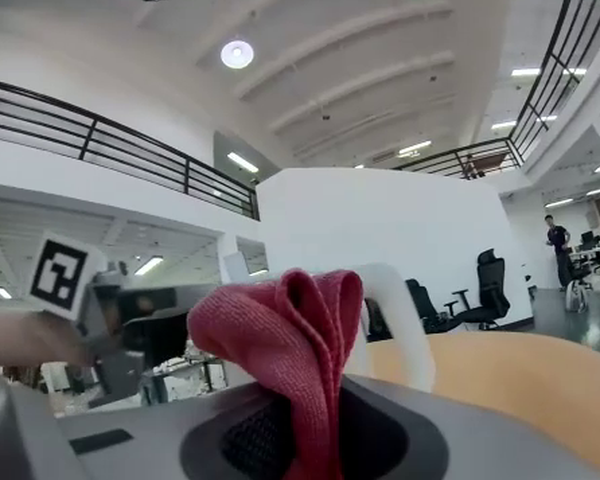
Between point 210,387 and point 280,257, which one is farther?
point 280,257

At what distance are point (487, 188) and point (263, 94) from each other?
5.509 m

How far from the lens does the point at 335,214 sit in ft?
10.838

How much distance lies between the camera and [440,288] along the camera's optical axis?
7.692 feet

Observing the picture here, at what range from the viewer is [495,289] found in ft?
5.498

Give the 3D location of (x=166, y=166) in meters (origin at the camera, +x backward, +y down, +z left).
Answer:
(-2.811, -1.164, 2.012)

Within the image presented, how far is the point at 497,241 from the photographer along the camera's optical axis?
213.0cm

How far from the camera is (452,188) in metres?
2.571

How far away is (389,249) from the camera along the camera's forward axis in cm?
279.5

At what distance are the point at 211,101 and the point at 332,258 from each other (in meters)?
4.322

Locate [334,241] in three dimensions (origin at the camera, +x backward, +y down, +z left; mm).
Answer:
(-3220, 17, -542)

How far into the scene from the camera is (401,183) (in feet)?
9.598

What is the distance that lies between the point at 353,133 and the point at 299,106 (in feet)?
6.819

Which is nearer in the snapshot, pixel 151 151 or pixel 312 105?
pixel 151 151

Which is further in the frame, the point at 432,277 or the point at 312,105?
the point at 312,105

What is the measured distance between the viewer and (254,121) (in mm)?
5365

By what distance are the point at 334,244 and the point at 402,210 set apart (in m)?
1.173

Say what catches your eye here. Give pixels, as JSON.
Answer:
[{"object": "cloth", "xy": [289, 363]}]
